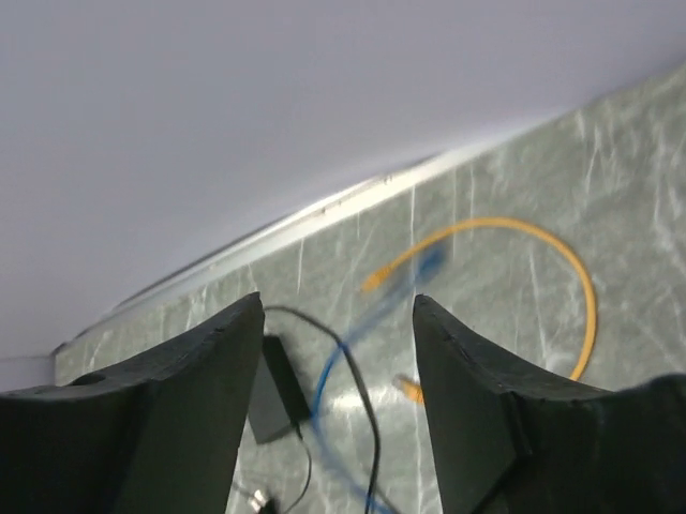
point (79,315) observed depth (centimetres) = 66.3
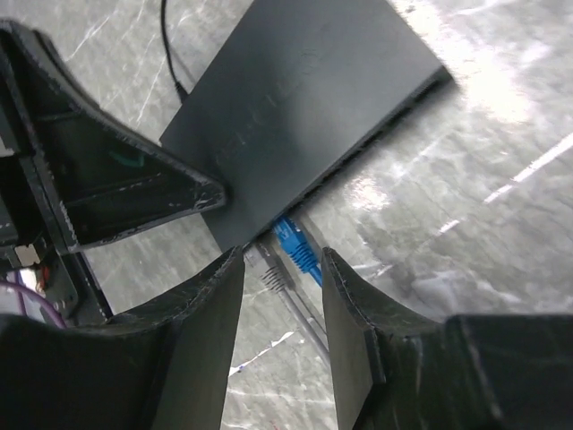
point (118,134) observed depth (centimetres) = 16.9
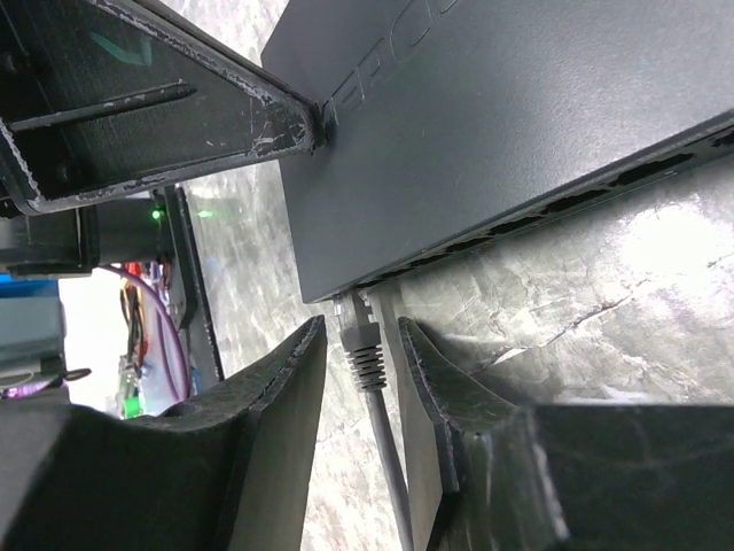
point (124,490) observed depth (centimetres) = 3.8
